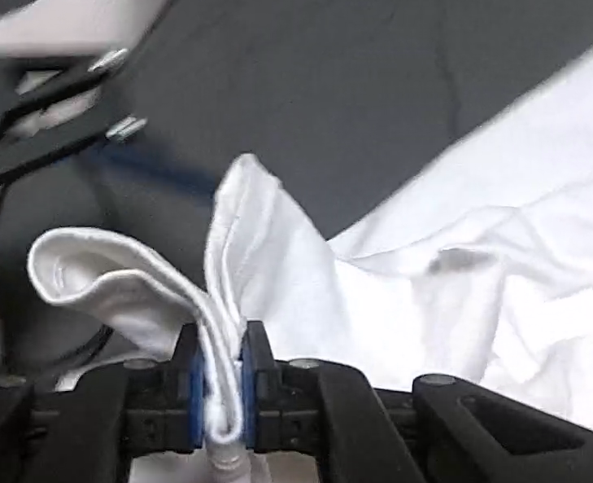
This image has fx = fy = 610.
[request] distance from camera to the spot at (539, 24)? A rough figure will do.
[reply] Approximately 15in.
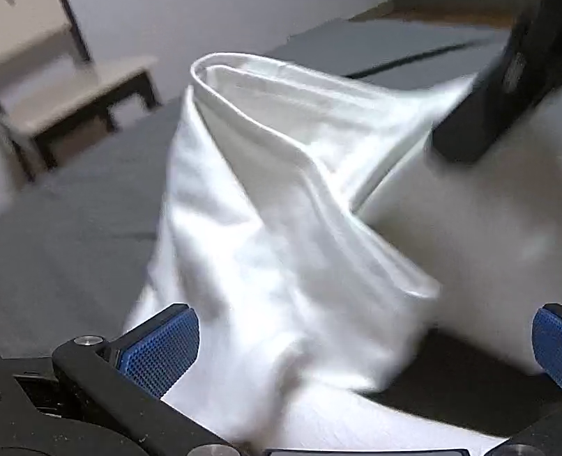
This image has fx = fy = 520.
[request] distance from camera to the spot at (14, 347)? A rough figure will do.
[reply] Approximately 15in.
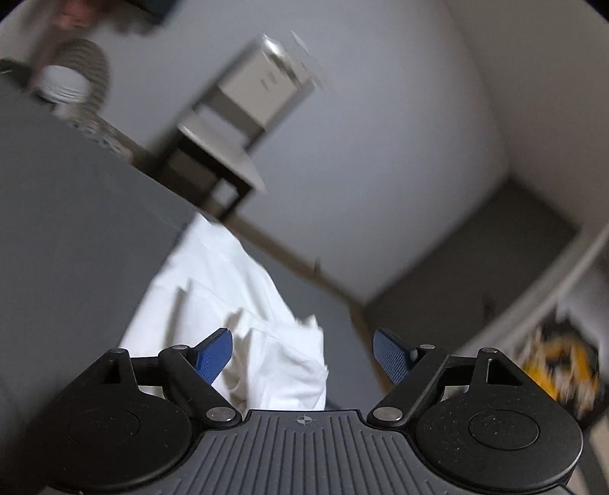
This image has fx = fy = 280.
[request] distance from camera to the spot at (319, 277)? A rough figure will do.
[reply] Approximately 84in.
